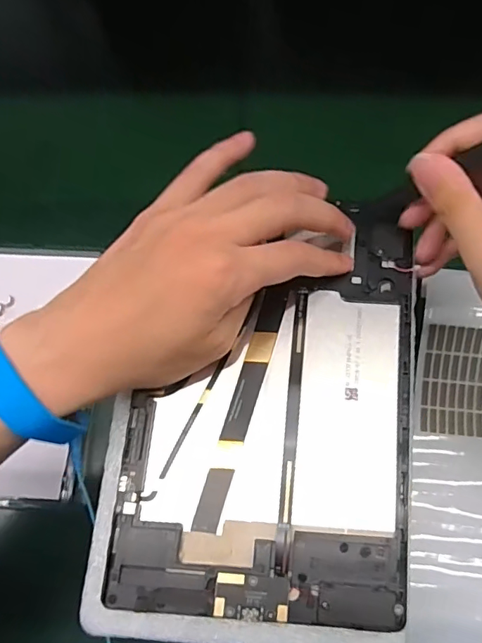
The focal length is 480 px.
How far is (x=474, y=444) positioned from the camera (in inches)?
13.13

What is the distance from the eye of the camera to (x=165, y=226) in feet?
0.831

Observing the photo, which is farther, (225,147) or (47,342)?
(225,147)

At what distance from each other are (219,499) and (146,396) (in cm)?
6.9

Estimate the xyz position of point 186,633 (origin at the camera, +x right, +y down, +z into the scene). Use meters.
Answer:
(-0.028, 0.151, 0.210)

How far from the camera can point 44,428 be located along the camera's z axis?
9.41 inches

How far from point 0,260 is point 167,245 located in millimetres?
256

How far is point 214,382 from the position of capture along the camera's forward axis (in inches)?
10.47

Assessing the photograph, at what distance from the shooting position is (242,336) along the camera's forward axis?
276 mm

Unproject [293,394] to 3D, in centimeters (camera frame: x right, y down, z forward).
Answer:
(2.8, 3.9, 24.9)

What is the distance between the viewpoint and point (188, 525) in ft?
0.764

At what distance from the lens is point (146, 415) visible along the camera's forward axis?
26.2 cm

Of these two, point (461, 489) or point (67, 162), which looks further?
point (67, 162)

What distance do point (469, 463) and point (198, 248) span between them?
24.8 centimetres

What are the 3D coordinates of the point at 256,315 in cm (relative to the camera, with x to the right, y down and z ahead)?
(1.0, -0.1, 27.9)

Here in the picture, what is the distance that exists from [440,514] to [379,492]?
12.3 cm

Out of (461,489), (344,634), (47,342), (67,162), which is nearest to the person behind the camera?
(344,634)

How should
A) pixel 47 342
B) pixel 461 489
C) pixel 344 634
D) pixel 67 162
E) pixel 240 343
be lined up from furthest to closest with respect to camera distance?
pixel 67 162, pixel 461 489, pixel 240 343, pixel 47 342, pixel 344 634

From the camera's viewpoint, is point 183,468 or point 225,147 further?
point 225,147

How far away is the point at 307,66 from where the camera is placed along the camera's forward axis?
2.255 ft

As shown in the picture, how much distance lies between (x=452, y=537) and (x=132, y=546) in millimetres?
223

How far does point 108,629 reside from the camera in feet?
0.711

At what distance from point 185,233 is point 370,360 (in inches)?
4.52
